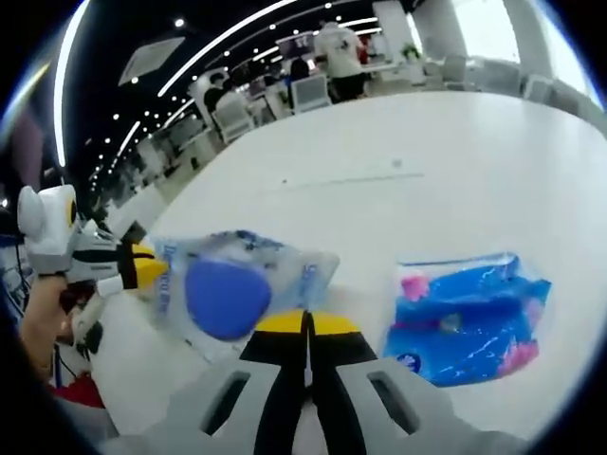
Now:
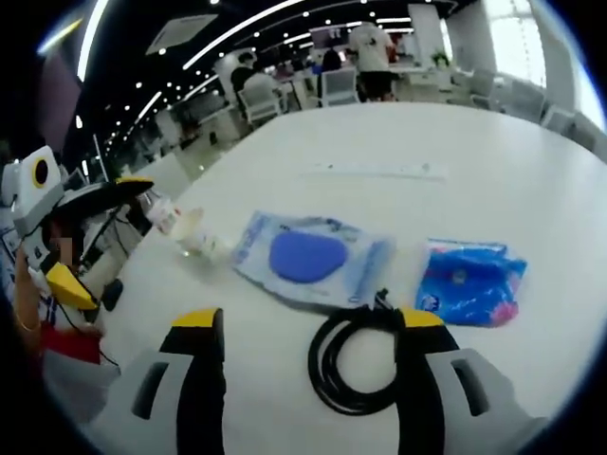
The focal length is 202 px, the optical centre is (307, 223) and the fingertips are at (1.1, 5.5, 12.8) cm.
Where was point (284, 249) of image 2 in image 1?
[198, 290]
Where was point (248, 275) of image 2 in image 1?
[178, 330]
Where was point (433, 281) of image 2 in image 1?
[410, 331]
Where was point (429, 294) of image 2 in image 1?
[403, 351]
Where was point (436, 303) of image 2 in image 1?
[416, 364]
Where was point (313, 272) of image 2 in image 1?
[236, 324]
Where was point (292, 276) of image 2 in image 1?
[214, 331]
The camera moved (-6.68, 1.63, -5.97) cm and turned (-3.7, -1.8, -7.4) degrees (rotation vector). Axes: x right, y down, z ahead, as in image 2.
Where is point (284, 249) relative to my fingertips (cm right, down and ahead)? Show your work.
Match in image 1: (198, 290)
Lens distortion: too large to triangulate
Depth by eye ≈ 26.9 cm
Right of the camera = (x − centre x) × depth ÷ focal length = (284 − 307) × 26.9 ÷ 202 = -3.1 cm
Down from the camera = (y − centre y) × depth ÷ focal length = (249 − 223) × 26.9 ÷ 202 = 3.5 cm
From the fingertips = (right, down, depth) − fingertips = (-3.1, 3.5, 26.9) − (1.1, 5.5, 12.8) = (-4.2, -2.0, 14.1) cm
Would closing now pinch that exact spot? no
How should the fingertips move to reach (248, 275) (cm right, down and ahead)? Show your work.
Match in image 1: (178, 330)
Lens distortion: too large to triangulate
Depth by eye ≈ 25.7 cm
Right of the camera ≈ -8.0 cm
Down from the camera ≈ 7.0 cm
From the fingertips = (right, down, depth) − fingertips = (-8.0, 7.0, 25.7) − (1.1, 5.5, 12.8) = (-9.1, 1.5, 12.9) cm
Would closing now pinch that exact spot? no
